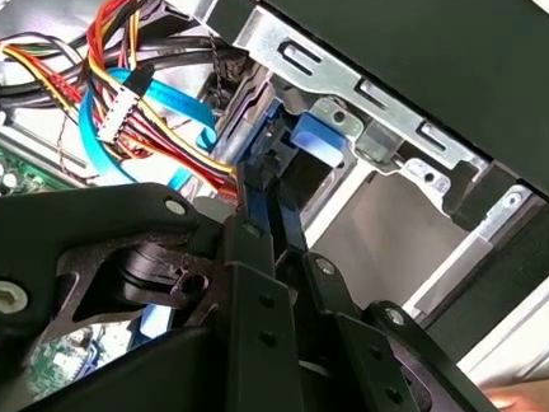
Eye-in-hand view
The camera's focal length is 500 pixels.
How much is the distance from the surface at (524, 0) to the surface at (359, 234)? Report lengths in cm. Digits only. 17.1
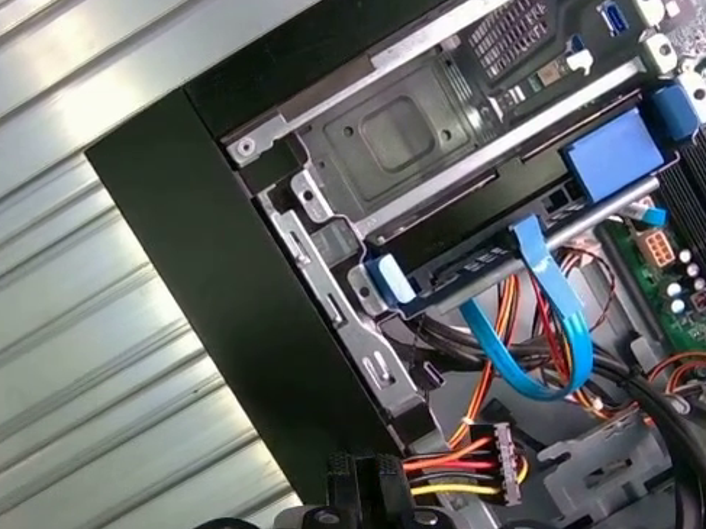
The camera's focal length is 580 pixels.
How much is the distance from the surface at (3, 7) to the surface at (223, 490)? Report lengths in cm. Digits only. 31.9
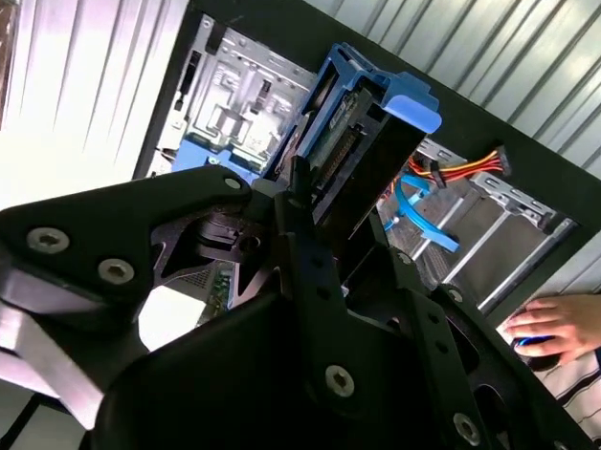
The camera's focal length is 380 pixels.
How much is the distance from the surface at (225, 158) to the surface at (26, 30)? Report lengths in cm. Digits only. 31.4
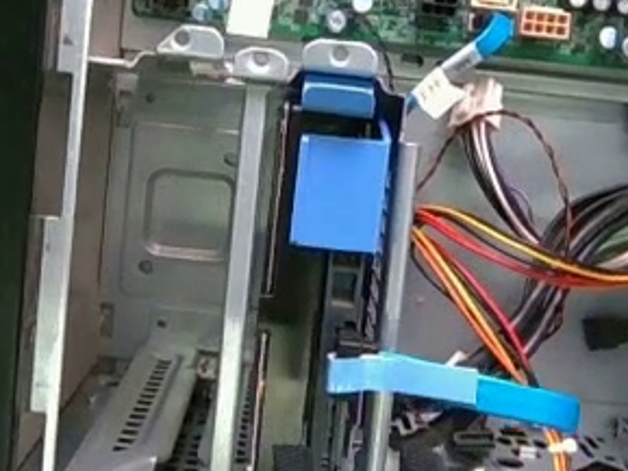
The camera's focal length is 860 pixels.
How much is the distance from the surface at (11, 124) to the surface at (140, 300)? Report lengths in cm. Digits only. 18.7
